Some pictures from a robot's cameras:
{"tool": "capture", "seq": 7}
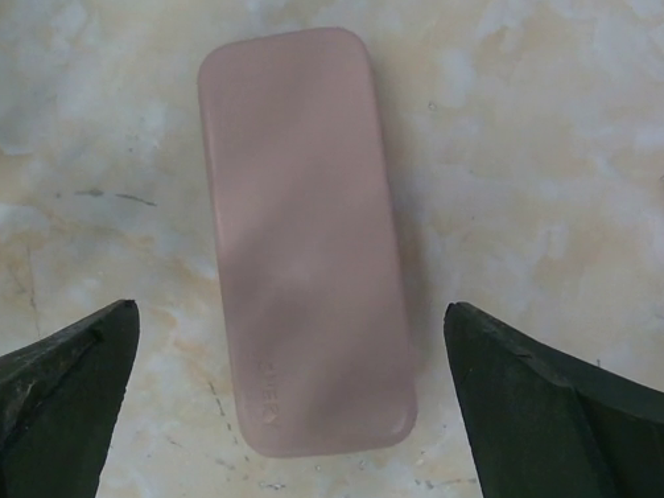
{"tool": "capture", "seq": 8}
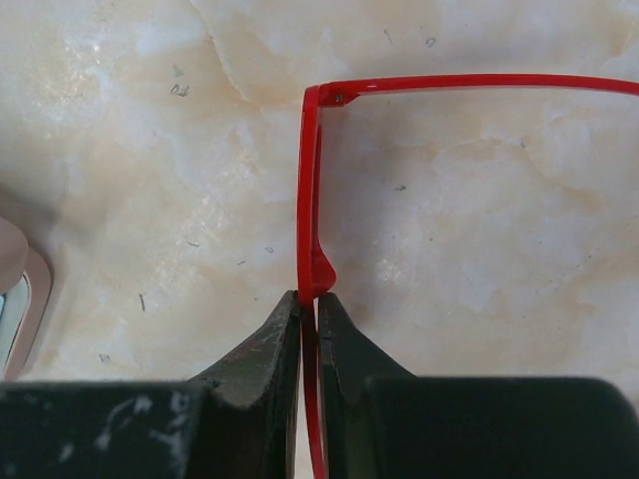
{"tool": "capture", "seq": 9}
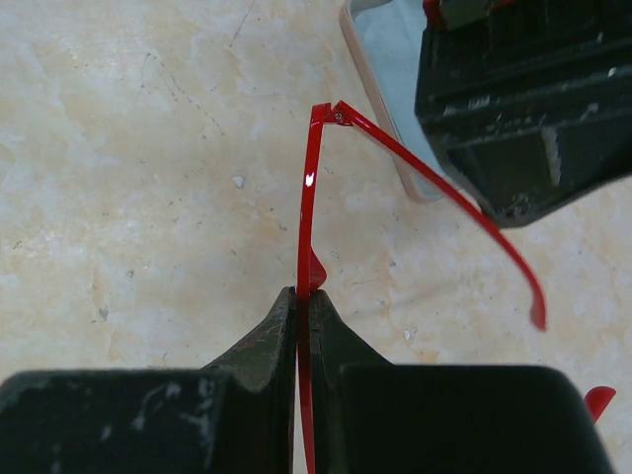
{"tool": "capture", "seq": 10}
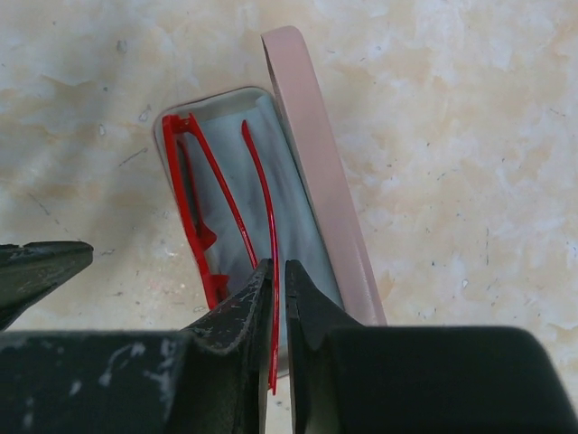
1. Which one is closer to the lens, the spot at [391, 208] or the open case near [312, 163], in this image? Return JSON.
{"estimate": "open case near [312, 163]"}
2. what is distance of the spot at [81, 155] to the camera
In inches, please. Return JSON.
{"estimate_in": 8}
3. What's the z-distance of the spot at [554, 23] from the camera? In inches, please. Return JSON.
{"estimate_in": 9}
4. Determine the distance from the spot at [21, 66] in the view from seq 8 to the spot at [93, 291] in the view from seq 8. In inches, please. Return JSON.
{"estimate_in": 3}
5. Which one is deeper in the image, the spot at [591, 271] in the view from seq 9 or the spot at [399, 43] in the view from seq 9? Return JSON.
{"estimate": "spot at [591, 271] in the view from seq 9"}
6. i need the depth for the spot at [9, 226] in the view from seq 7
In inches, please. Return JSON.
{"estimate_in": 9}
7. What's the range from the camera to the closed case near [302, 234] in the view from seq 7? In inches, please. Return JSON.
{"estimate_in": 8}
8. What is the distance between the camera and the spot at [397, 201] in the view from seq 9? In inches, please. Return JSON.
{"estimate_in": 12}
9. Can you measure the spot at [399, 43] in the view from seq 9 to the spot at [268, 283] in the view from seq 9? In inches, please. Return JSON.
{"estimate_in": 8}
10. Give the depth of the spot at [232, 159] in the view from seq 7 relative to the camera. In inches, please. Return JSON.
{"estimate_in": 8}
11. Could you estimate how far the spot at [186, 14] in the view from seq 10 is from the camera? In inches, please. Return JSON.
{"estimate_in": 8}
